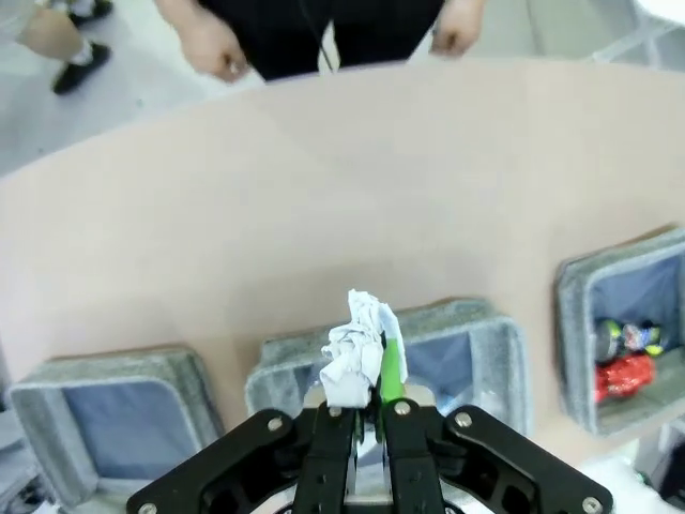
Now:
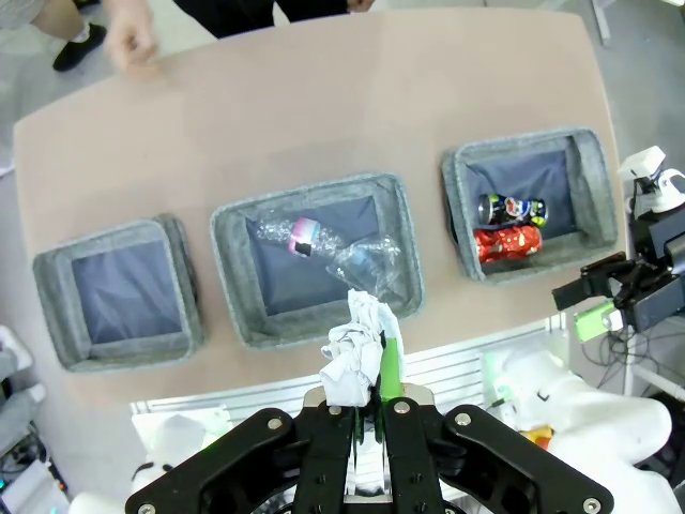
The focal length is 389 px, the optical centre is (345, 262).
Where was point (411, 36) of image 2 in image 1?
[521, 96]
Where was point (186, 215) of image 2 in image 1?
[205, 349]
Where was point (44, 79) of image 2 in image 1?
[40, 104]
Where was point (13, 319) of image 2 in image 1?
hidden
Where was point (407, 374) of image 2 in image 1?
hidden
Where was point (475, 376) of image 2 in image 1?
hidden
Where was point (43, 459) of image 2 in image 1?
[51, 503]
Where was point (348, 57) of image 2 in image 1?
[438, 124]
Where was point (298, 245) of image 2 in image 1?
hidden
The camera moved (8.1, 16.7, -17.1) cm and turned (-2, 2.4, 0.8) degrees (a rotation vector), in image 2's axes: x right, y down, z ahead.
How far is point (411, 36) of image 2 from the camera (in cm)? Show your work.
In image 1: (521, 96)
Lens distortion: too large to triangulate
Depth by eye ≈ 58.5 cm
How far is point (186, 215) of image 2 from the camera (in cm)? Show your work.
In image 1: (205, 349)
Lens distortion: too large to triangulate
Depth by eye ≈ 60.2 cm
